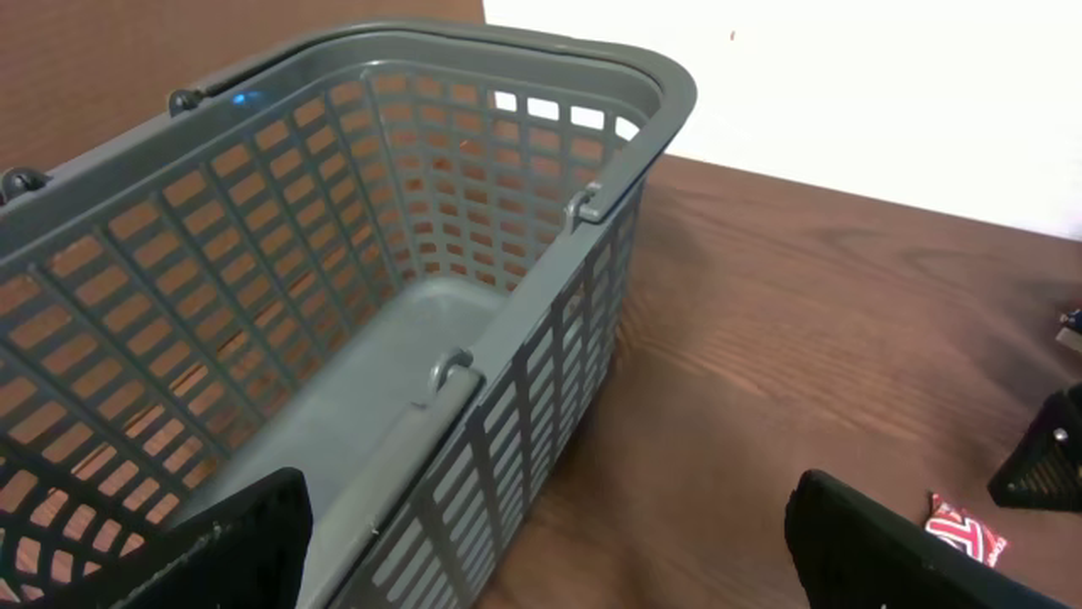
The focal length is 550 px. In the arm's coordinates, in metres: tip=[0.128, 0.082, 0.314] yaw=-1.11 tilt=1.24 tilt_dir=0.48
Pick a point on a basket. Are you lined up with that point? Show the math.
Basket: at (313, 273)
Spot straight below the gripper: below the image
Error right in the image: about -0.199 m
Error up in the image: about 0.291 m
Image right, in the arm's axes = (cos(yaw), sin(yaw)) = (cos(-1.11), sin(-1.11)) = (0.445, -0.896)
Image up, in the arm's axes = (-sin(yaw), cos(yaw)) = (0.896, 0.445)
Move = error right * image right + error up * image up = -0.199 * (0.445, -0.896) + 0.291 * (0.896, 0.445) = (0.172, 0.308) m
Goal = tip + move = (0.128, 0.082) + (0.172, 0.308) = (0.300, 0.390) m
Distance to move = sqrt(0.172^2 + 0.308^2) = 0.353 m
Lined up (within 0.02 m)? 0.353 >= 0.02, so no
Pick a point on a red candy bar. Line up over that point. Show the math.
Red candy bar: at (952, 525)
Spot straight below the gripper: below the image
Error right in the image: about 0.282 m
Error up in the image: about 0.122 m
Image right, in the arm's axes = (cos(yaw), sin(yaw)) = (cos(-1.11), sin(-1.11)) = (0.445, -0.896)
Image up, in the arm's axes = (-sin(yaw), cos(yaw)) = (0.896, 0.445)
Move = error right * image right + error up * image up = 0.282 * (0.445, -0.896) + 0.122 * (0.896, 0.445) = (0.235, -0.198) m
Goal = tip + move = (0.128, 0.082) + (0.235, -0.198) = (0.363, -0.116) m
Distance to move = sqrt(0.235^2 + (-0.198)^2) = 0.307 m
Lined up already (within 0.02 m)? 0.307 >= 0.02, so no
